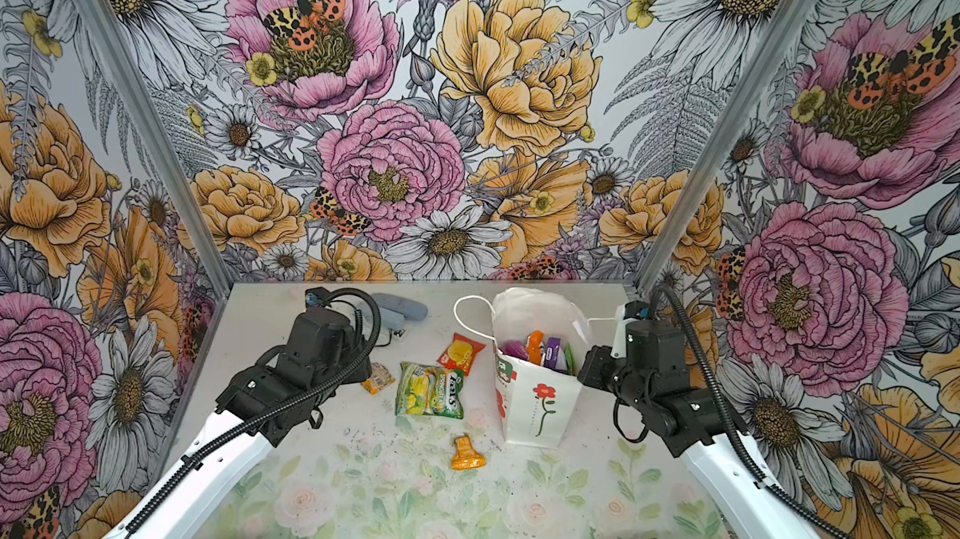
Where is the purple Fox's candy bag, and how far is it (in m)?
(550, 350), 0.857 m
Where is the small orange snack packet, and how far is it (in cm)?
(466, 458), 90.0 cm
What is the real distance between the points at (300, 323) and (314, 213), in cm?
64.1
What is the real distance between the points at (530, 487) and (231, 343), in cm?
77.5
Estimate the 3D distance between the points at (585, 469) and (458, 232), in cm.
63.2
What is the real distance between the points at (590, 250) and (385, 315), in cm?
58.8
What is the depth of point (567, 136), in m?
0.96
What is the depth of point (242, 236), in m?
1.14
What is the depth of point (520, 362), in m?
0.76
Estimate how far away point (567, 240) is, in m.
1.18
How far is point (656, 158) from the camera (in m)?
1.00
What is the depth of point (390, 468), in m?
0.90
